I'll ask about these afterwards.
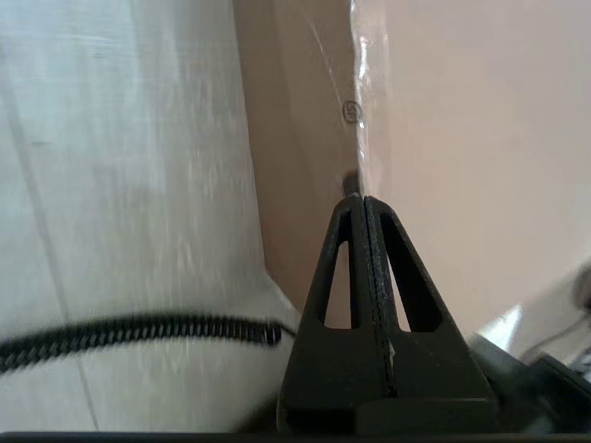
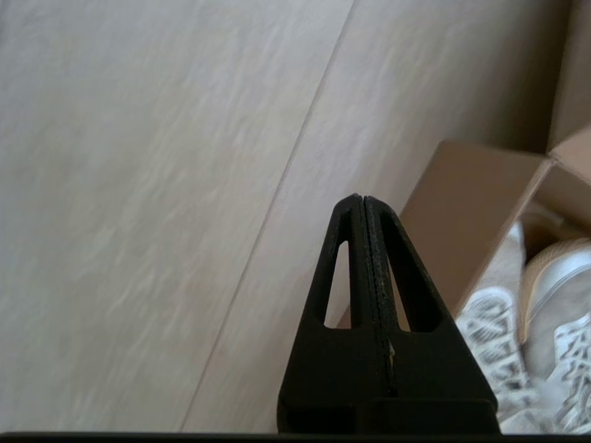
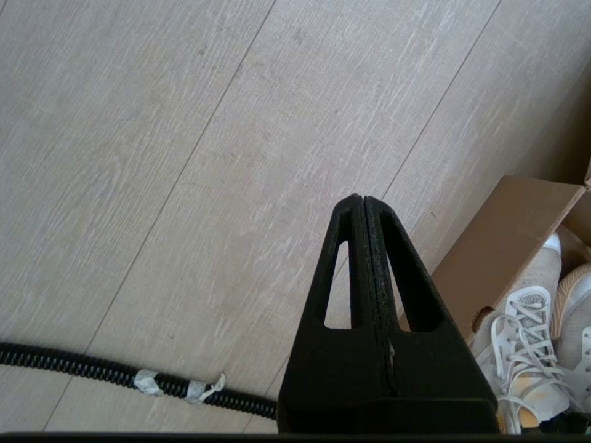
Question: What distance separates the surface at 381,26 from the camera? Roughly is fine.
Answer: About 41 cm

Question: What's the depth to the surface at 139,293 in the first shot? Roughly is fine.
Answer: About 33 cm

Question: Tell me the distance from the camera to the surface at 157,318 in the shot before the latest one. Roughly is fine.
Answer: About 34 cm

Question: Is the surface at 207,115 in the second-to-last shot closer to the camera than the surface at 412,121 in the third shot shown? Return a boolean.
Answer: True

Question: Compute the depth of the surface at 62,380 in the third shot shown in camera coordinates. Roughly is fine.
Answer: About 47 cm

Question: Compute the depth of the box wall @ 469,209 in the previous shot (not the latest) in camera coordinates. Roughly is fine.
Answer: About 28 cm

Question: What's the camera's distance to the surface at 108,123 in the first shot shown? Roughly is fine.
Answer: About 26 cm

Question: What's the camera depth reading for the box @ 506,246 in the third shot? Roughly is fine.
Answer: About 39 cm

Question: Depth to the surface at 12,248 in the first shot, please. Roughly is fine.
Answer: About 27 cm

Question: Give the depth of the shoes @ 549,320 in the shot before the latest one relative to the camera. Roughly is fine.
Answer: About 34 cm

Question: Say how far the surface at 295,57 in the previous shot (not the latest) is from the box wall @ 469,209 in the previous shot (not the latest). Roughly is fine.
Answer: About 17 cm

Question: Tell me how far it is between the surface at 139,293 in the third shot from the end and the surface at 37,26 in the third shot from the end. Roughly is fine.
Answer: About 20 cm

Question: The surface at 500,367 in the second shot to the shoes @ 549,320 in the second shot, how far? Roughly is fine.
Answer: About 7 cm

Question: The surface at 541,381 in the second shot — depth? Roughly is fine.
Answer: About 34 cm

